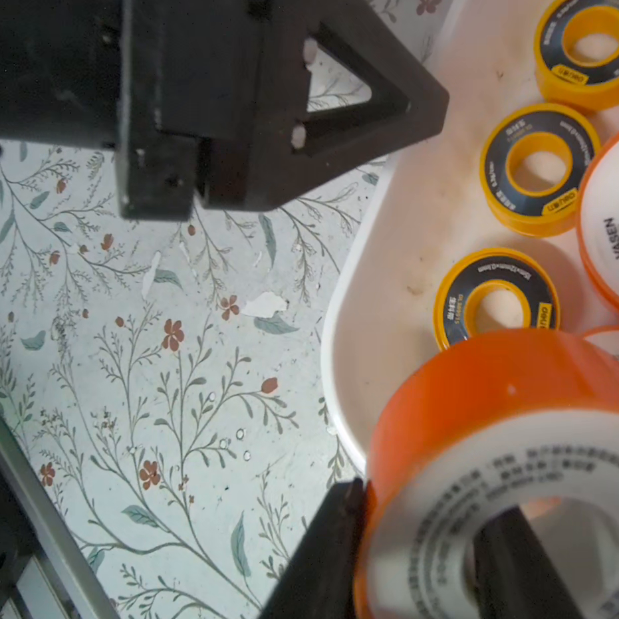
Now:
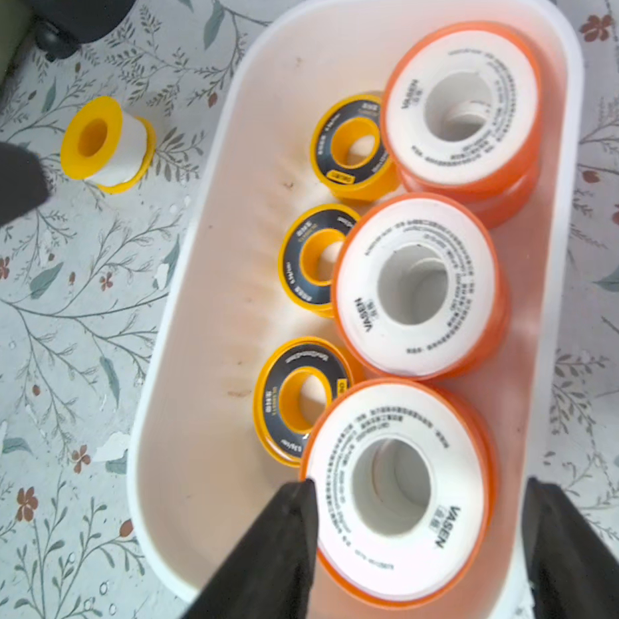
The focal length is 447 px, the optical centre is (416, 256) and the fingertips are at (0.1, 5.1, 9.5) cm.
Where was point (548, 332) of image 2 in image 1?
out of view
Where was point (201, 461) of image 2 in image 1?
[379, 350]
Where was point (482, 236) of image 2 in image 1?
out of view
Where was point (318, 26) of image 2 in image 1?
out of view
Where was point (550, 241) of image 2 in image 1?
out of view
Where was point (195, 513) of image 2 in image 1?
[371, 399]
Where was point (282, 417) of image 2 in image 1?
[465, 328]
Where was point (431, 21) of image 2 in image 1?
out of view
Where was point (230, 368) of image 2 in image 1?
[413, 262]
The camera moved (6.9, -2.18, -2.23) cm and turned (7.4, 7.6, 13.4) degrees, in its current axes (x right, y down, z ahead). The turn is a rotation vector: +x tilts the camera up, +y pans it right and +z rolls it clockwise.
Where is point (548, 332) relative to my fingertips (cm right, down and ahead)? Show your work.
Match in image 1: out of view, so can't triangulate
Estimated depth ≈ 14.9 cm
Right of the camera ≈ 4.4 cm
Down from the camera ≈ 2.3 cm
Offset = (right, down, depth) − fingertips = (4.4, 2.3, 14.9) − (0.1, 5.1, 9.5) = (4.3, -2.8, 5.4) cm
Between the fingers? no
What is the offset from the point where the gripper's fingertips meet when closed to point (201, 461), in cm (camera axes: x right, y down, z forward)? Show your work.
Match in image 1: (379, 350)
Lens distortion: small
Corrected for the turn = (379, 350) rotated by (-7.4, -7.6, -13.4) degrees = (347, 428)
Parallax in x = 347 − 201 = 146 px
Pixels from centre = 347 − 416 = -69 px
Depth = (focal length × move right − pixels from centre × move ahead) ÷ parallax = (447 × 6.9 − (-69) × (-2.23)) ÷ 146 = (3084.3 − 153.87) ÷ 146 = 2930.43 ÷ 146 = 20.1 cm
Right of the camera ≈ -9.7 cm
Down from the camera ≈ 8.6 cm
Offset = (right, down, depth) − fingertips = (-9.7, 8.6, 20.1) − (0.1, 5.1, 9.5) = (-9.8, 3.5, 10.6) cm
Between the fingers? no
